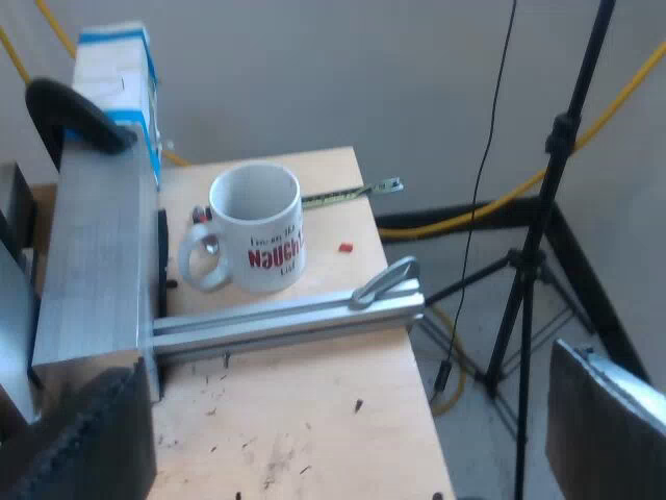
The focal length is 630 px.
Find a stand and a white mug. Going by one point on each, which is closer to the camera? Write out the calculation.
Stand: at (528, 260), depth ~ 104.1 cm
White mug: at (255, 224), depth ~ 53.7 cm
Depths: 53.7 < 104.1
Closer: white mug
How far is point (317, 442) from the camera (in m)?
0.506
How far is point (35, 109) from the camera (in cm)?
64.2
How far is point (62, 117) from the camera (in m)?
0.628
